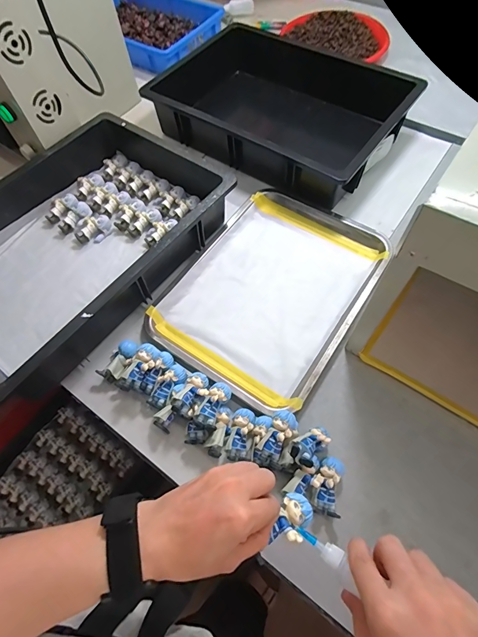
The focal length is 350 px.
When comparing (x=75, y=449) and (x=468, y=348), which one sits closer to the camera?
(x=468, y=348)

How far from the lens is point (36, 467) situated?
886 mm

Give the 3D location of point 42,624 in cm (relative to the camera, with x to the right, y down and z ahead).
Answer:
(-12.9, 20.0, 22.8)

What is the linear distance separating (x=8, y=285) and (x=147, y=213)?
0.856 ft

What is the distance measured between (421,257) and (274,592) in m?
1.010

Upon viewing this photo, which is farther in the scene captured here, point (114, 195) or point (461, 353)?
point (114, 195)

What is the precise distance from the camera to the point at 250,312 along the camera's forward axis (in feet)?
1.733

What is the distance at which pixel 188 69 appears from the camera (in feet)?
2.304

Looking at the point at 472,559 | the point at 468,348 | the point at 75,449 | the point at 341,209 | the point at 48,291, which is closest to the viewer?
the point at 472,559

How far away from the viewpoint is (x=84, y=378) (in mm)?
498

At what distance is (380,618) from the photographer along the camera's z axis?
0.203 m

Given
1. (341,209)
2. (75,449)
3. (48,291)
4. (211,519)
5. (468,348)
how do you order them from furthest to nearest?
(75,449) → (341,209) → (48,291) → (468,348) → (211,519)

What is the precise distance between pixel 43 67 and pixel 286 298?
52.2 centimetres

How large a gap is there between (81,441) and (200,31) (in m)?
1.072

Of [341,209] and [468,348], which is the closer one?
[468,348]

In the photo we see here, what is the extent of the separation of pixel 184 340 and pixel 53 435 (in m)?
0.635

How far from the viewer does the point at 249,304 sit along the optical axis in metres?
0.535

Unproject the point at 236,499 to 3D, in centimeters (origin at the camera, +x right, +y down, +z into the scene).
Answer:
(-0.2, 12.8, 24.6)

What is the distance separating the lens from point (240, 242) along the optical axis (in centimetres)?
59.1

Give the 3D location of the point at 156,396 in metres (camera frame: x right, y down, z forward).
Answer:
(-0.110, 0.104, 0.463)

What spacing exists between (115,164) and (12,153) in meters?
0.272

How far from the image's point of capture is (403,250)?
295 millimetres

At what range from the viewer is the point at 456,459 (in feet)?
1.392
